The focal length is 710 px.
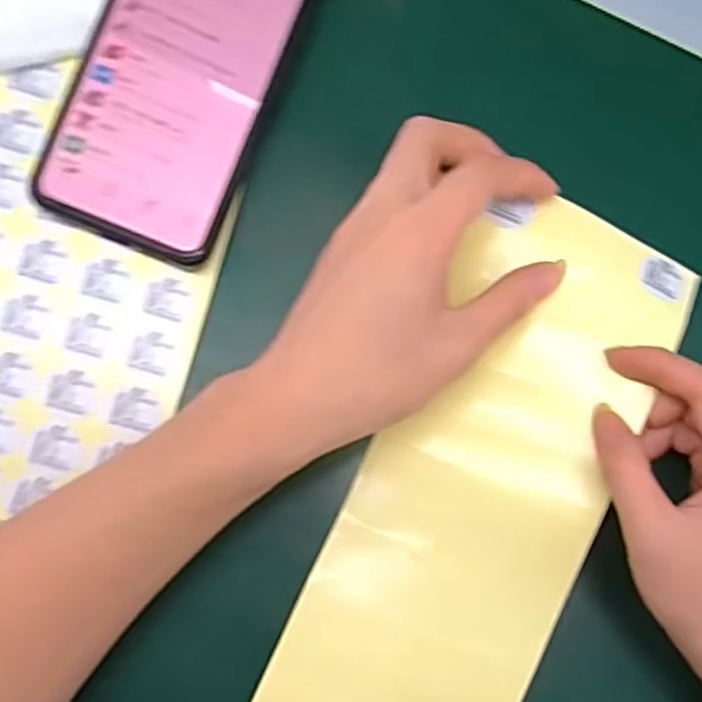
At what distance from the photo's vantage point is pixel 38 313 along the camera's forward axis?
0.347m

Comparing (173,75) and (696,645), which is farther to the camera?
(173,75)

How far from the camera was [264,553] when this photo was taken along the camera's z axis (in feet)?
1.033

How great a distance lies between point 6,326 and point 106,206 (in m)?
0.067

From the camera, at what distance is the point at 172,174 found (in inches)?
13.61

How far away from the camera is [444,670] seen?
30.1 cm

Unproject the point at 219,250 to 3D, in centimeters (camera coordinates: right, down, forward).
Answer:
(-5.3, -4.0, 35.1)

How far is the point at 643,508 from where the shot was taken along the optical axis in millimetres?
265

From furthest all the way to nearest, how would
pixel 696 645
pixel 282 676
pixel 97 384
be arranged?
pixel 97 384, pixel 282 676, pixel 696 645

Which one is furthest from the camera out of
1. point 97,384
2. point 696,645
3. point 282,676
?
point 97,384

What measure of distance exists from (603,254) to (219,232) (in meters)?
0.174

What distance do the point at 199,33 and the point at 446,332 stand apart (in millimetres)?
175

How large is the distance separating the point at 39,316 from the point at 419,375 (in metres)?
0.171

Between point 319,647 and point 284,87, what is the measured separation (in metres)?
0.255

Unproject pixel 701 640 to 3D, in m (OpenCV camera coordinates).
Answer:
(0.143, 0.117, 0.250)

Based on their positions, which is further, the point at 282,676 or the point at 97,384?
the point at 97,384

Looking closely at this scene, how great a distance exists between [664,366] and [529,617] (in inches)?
4.99

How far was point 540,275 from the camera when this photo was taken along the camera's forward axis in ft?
1.003

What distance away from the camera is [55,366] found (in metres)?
0.342

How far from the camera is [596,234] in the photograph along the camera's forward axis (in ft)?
1.046

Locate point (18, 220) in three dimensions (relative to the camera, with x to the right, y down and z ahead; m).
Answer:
(-0.136, -0.050, 0.357)

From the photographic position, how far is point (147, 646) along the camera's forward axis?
308 mm

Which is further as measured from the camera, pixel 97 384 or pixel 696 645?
pixel 97 384
